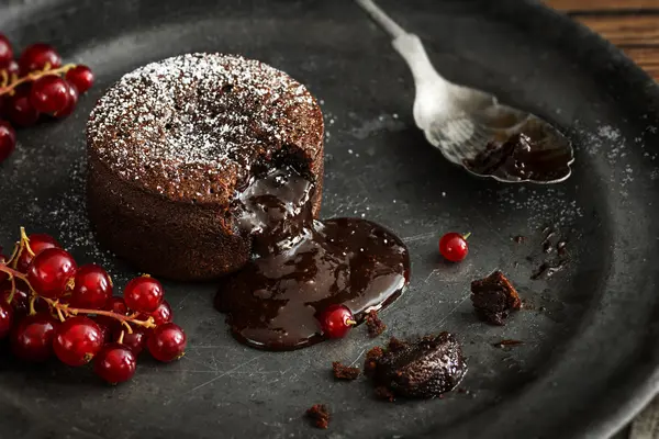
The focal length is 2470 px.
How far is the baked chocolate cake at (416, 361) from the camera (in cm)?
71.5
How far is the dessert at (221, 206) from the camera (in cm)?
75.4
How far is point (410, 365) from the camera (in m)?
0.71
